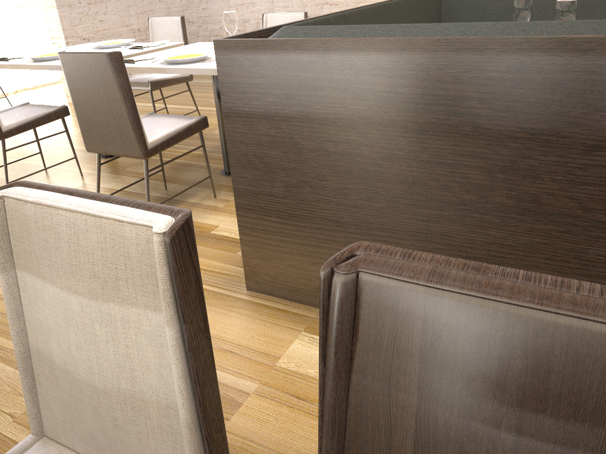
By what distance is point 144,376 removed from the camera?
28.3 inches

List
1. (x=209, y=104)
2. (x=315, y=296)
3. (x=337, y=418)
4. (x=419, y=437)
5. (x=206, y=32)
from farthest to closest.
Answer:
(x=206, y=32), (x=209, y=104), (x=315, y=296), (x=337, y=418), (x=419, y=437)

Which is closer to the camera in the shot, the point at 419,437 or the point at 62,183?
the point at 419,437

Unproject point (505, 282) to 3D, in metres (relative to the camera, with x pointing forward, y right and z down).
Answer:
(0.46, 0.18, 0.07)

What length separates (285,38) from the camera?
1747 mm

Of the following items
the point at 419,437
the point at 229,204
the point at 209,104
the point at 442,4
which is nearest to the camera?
the point at 419,437

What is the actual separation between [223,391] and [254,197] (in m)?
0.68

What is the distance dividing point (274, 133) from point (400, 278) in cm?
133

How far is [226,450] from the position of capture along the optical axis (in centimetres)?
75

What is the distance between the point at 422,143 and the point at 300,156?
0.42 m

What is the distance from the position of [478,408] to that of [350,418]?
0.49 ft

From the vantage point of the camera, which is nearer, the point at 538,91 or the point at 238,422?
the point at 538,91

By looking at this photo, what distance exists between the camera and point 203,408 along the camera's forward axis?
690 mm

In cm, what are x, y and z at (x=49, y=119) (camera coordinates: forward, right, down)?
(329, -159, -54)

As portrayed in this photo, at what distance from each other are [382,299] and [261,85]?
1323 mm

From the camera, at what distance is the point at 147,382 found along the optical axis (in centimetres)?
72

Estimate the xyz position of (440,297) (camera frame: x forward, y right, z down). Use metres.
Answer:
(0.47, 0.12, 0.08)

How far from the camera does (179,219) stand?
630mm

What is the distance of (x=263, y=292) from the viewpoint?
2.10m

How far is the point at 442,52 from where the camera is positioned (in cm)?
140

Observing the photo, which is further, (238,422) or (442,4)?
(442,4)

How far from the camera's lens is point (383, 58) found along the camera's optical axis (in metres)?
1.49

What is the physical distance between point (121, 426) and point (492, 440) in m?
0.54
